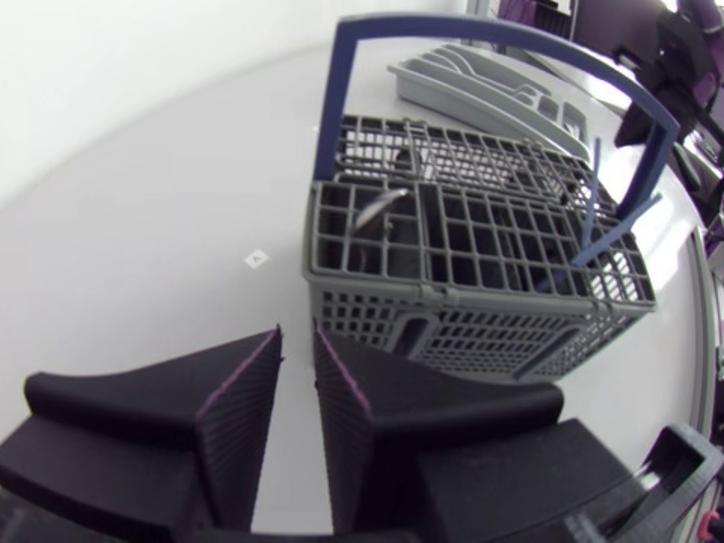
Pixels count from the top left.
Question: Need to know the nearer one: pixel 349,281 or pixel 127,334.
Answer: Pixel 349,281

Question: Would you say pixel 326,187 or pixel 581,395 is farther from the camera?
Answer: Pixel 581,395

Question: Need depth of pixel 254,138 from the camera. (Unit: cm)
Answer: 40.8 cm

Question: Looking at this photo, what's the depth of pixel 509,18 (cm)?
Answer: 107.1 cm

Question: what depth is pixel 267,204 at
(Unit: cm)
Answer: 33.4 cm

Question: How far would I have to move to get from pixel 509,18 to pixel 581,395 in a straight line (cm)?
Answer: 149.9 cm

